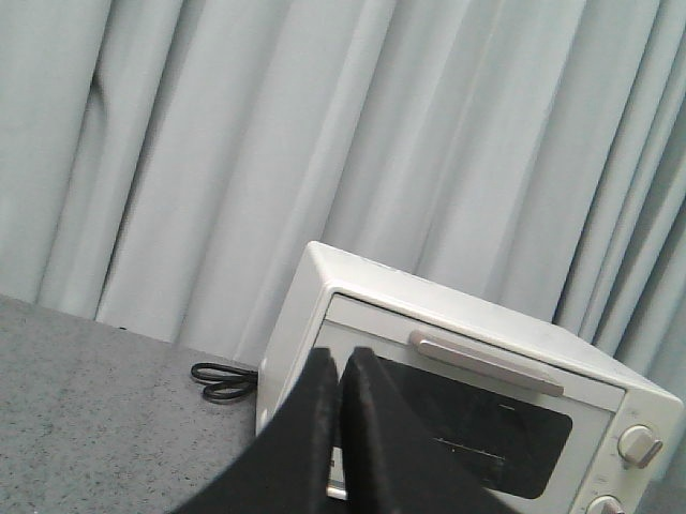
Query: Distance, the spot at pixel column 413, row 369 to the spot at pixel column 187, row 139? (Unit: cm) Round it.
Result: 42
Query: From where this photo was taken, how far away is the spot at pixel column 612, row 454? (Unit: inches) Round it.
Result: 20
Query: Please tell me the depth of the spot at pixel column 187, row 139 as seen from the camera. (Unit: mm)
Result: 685
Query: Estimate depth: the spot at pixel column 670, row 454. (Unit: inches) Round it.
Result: 35
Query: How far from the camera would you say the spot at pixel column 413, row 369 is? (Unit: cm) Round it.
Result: 46
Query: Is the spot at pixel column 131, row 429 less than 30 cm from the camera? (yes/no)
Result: no
